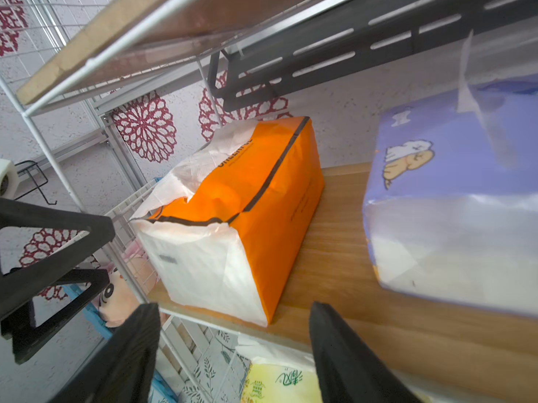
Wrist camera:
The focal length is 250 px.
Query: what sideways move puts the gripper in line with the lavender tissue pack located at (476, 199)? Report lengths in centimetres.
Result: 9.3 right
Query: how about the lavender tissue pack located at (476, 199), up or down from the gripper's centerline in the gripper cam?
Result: up
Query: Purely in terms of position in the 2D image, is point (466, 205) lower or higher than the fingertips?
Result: higher
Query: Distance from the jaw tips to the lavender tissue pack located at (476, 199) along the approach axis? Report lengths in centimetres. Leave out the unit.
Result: 1.9
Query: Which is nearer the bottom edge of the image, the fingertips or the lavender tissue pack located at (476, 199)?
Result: the fingertips
